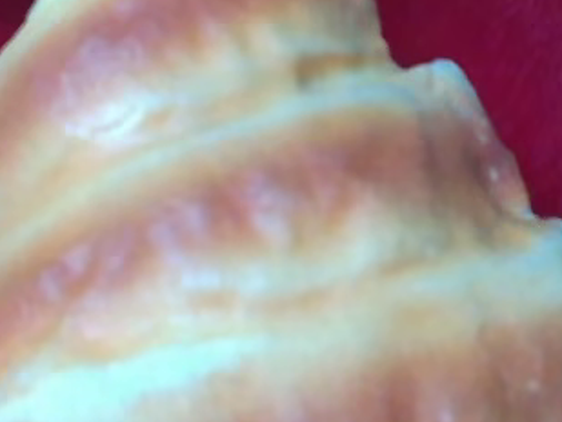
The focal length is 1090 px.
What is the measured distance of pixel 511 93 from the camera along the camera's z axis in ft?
0.633

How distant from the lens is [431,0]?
0.193 m

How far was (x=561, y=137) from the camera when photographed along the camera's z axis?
19.2cm

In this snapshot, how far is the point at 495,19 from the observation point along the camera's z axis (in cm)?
19.3

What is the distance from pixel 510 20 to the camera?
0.193 m

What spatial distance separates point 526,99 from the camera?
0.193m
